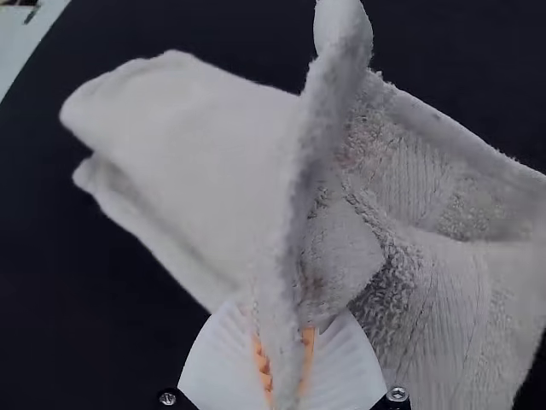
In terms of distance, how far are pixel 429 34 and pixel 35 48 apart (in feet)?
1.80

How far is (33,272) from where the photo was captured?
1.068 ft

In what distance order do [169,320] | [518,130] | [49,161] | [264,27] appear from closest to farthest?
[518,130]
[169,320]
[264,27]
[49,161]

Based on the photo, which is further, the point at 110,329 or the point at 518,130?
the point at 110,329

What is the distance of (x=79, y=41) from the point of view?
0.46m

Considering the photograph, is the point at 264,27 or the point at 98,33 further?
the point at 98,33

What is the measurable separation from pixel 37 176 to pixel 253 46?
0.23 m

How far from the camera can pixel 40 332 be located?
296 millimetres

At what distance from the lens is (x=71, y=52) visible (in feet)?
1.51

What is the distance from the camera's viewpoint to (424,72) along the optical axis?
22.9 centimetres

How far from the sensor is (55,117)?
0.41 m

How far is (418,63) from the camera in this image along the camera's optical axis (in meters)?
0.23

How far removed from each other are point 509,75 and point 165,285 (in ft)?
0.71

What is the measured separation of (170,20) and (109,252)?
0.704ft

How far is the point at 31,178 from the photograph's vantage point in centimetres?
38.3

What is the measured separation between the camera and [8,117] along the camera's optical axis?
0.49 m

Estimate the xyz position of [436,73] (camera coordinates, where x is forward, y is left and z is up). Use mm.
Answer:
(225, -83, 75)

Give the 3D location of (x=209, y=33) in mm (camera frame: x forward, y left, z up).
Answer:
(333, 54, 139)

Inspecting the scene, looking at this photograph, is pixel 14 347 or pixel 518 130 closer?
pixel 518 130

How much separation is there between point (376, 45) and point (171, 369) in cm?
21.2

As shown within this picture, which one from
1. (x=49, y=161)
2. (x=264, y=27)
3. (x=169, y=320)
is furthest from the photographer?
(x=49, y=161)

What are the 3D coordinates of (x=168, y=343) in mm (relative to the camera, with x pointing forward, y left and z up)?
(236, 59, -68)

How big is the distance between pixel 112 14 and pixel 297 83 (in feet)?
0.99
